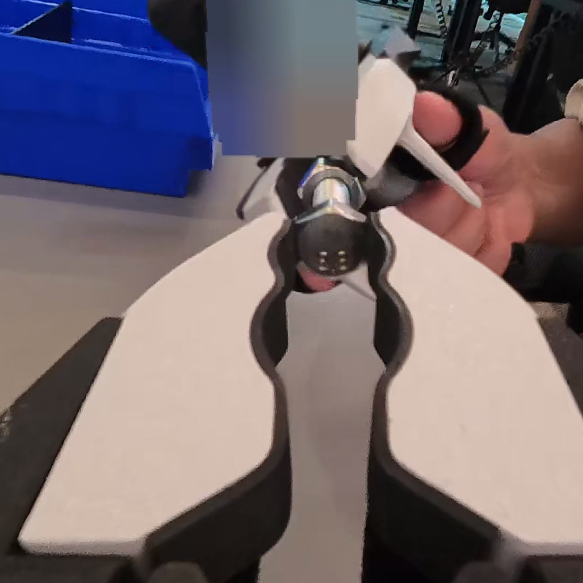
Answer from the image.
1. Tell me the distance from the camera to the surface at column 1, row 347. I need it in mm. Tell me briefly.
Around 293 millimeters.
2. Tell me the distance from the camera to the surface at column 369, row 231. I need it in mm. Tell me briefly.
Around 129 millimeters.
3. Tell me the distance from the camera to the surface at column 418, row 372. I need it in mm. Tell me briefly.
Around 83 millimeters.
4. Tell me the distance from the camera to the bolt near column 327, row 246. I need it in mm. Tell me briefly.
Around 132 millimeters.
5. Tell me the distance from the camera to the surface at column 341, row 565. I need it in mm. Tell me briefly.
Around 223 millimeters.
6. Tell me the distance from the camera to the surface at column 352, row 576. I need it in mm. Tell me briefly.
Around 220 millimeters.
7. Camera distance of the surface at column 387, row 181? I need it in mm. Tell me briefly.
About 237 millimeters from the camera.
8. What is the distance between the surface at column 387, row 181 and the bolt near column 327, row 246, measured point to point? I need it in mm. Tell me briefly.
Somewhere around 115 millimeters.
